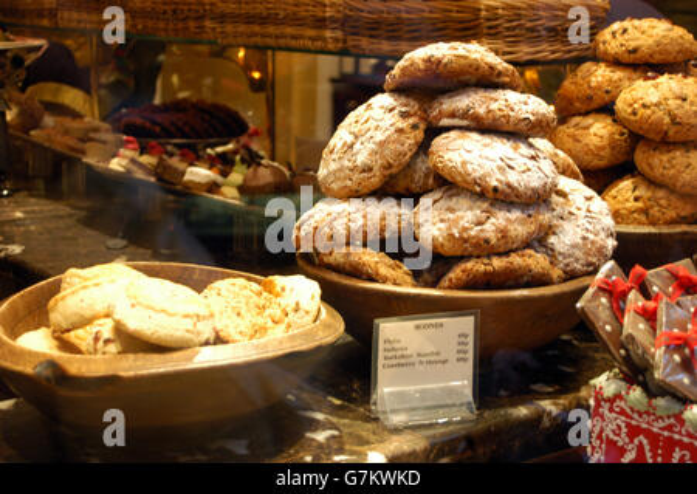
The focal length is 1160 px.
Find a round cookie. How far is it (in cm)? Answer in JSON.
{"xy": [451, 68], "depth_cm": 101.4}
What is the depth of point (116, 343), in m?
0.873
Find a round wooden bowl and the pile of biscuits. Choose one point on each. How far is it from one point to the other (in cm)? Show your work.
Round wooden bowl: pixel (493, 307), depth ~ 98.0 cm
Pile of biscuits: pixel (456, 181), depth ~ 99.9 cm
Gap across the image ~ 11.1 cm
Depth gap = 99.9 - 98.0 = 1.9 cm
Total distance = sqrt(gap across the image**2 + depth gap**2) = sqrt(11.1**2 + 1.9**2) = 11.3 cm
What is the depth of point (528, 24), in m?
1.182
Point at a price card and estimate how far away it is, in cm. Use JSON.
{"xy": [425, 369], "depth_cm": 97.3}
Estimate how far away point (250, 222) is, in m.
1.247
